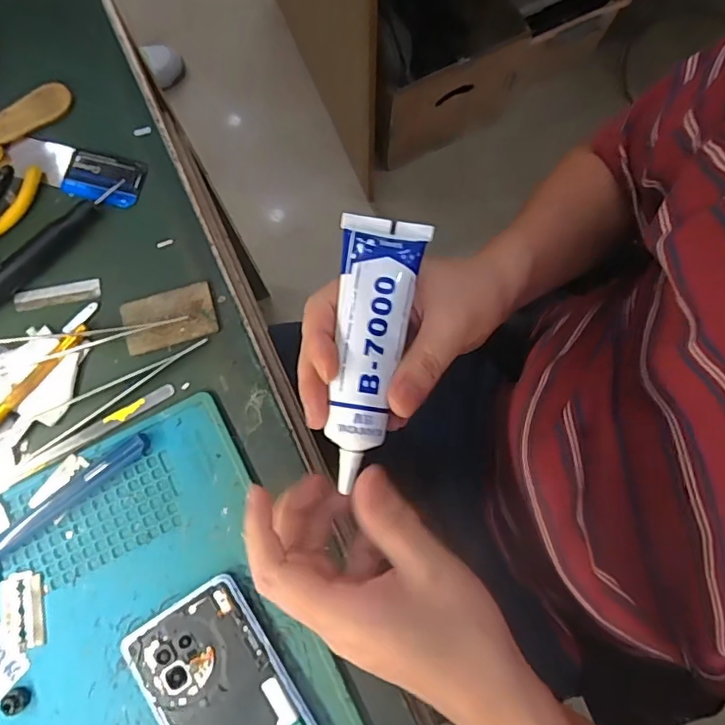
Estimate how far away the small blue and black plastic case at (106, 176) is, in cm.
37.1
